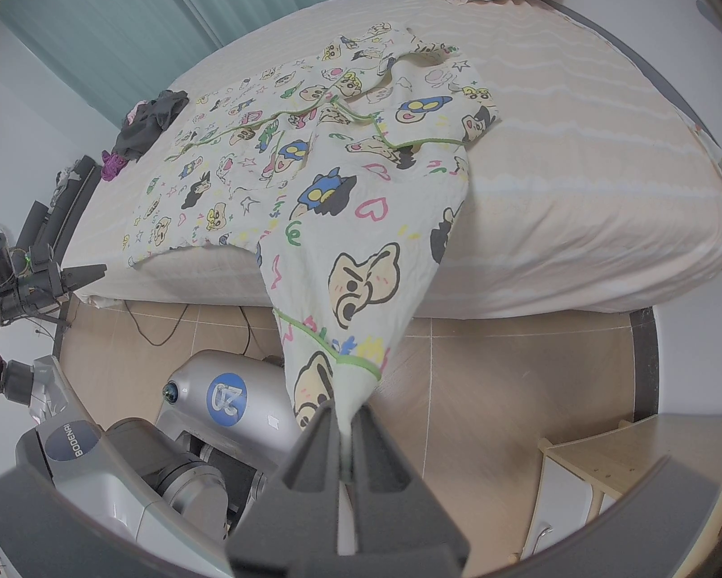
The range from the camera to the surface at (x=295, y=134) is 22.9 centimetres.
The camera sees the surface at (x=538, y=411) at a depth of 44.2 centimetres.
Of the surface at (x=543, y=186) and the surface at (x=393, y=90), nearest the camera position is the surface at (x=543, y=186).
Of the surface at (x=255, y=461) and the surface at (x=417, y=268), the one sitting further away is the surface at (x=255, y=461).
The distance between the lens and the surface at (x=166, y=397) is 35.8 centimetres.
